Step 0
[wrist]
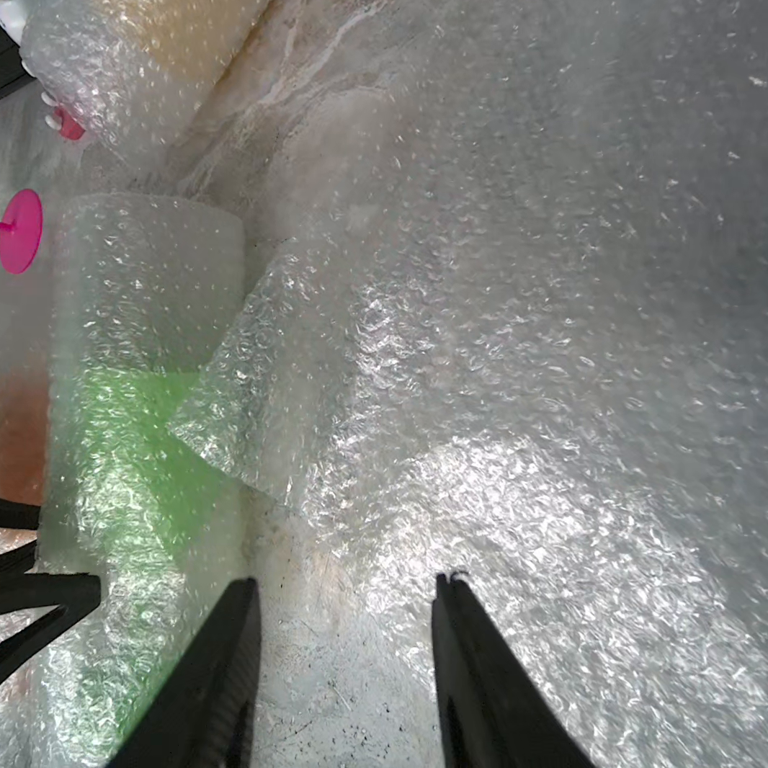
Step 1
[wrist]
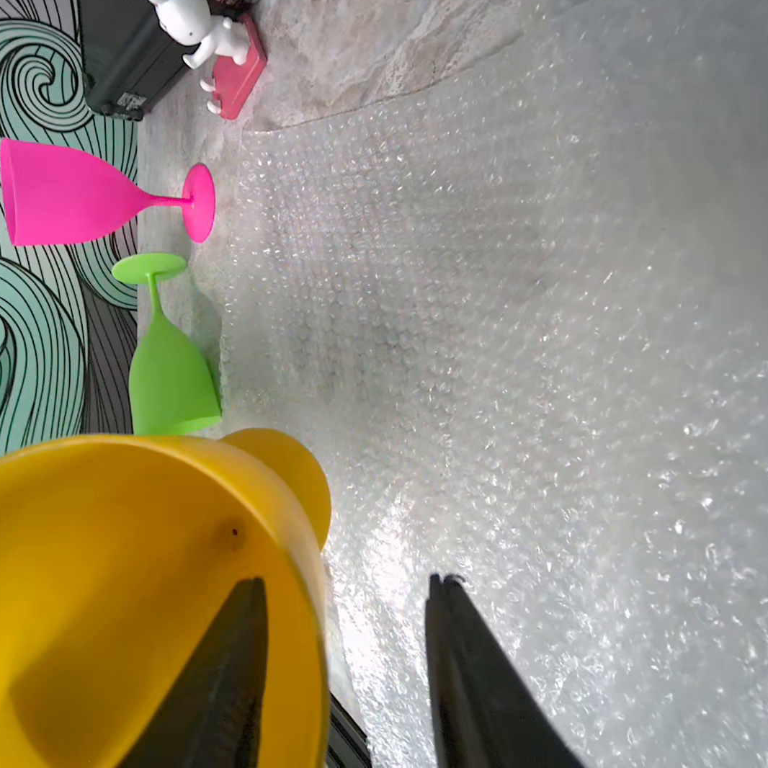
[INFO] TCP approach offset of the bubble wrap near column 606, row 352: 0.122m
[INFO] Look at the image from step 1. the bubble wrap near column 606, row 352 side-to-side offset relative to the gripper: right: 0.116m
